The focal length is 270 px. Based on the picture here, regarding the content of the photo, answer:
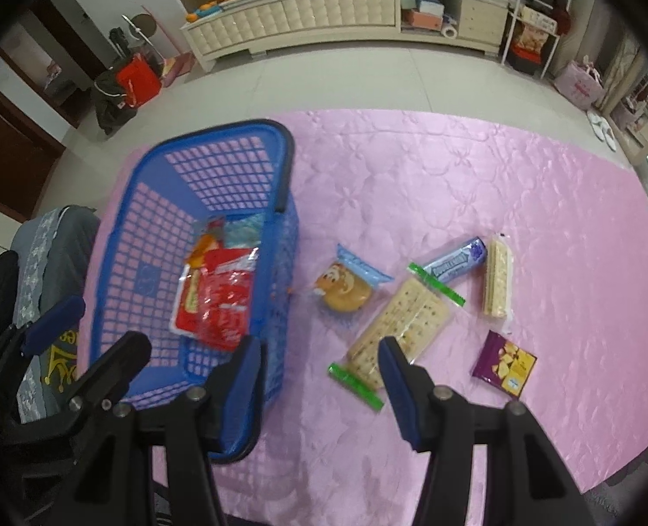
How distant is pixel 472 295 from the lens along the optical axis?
0.815 feet

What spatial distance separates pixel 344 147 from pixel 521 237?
0.818 feet

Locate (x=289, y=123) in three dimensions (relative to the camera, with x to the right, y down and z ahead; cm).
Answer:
(-4.9, -20.6, 35.3)

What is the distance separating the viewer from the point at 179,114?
1099mm

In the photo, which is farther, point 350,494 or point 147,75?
point 147,75

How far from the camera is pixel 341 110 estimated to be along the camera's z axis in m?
0.35

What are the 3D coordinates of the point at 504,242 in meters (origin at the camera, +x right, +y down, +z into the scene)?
(0.209, -0.025, 0.257)

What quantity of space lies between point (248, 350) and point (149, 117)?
1.73 metres

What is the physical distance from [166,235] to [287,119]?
0.24 metres

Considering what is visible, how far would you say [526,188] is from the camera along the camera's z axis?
0.27 meters

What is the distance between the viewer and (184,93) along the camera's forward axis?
1161 millimetres

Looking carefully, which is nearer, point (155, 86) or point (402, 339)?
point (402, 339)

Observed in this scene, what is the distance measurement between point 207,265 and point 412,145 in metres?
0.28

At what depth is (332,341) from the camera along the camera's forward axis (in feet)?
0.85

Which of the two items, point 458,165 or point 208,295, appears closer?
point 208,295

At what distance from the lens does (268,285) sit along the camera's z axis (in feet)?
0.52

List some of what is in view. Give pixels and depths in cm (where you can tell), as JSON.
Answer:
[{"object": "wrapper", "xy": [344, 287], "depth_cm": 24.8}, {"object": "blue plastic basket", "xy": [142, 220], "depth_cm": 23.1}, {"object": "blue candy roll", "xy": [459, 261], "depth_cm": 24.4}, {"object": "grey cover", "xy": [51, 255]}, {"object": "purple packet", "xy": [505, 364], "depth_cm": 21.4}, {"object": "long cracker pack", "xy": [397, 327], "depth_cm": 23.7}]

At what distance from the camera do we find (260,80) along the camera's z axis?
105.2cm
